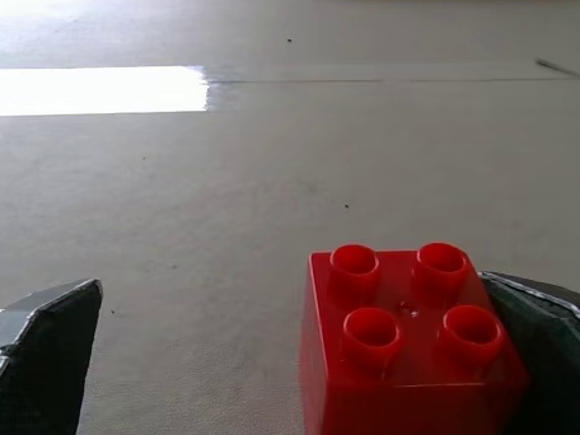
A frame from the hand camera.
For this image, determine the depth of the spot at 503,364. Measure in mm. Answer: 79 mm.
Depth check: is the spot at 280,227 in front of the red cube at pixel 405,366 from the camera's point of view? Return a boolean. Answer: False
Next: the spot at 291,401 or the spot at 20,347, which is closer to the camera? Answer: The spot at 20,347.
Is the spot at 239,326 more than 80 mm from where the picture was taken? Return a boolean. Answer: True
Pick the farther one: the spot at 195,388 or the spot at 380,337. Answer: The spot at 195,388.
